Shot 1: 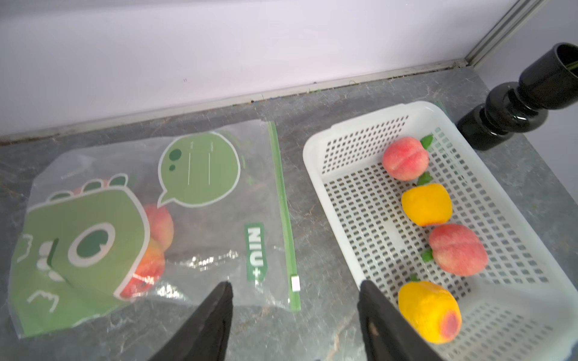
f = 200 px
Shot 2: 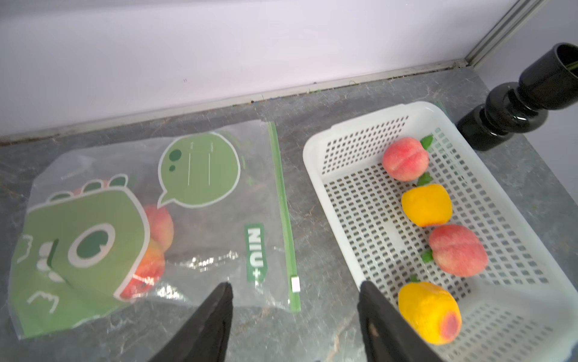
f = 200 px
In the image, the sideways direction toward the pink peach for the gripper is right.
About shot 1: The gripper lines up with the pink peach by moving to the right.
